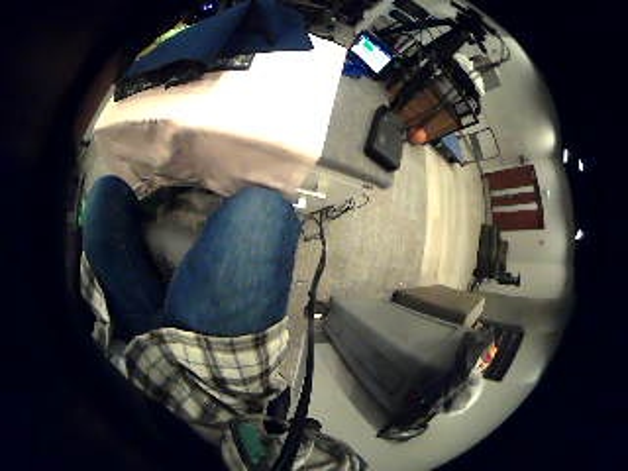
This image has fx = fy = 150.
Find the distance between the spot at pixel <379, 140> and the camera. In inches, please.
8.4 in
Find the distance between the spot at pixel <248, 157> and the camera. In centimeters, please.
21.0 cm
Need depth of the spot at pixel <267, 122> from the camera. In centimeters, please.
17.3 cm
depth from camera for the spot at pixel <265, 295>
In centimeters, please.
19.0 cm
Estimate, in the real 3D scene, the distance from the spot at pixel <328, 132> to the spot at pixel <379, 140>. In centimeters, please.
8.6 cm
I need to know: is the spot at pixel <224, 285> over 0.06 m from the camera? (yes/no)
yes
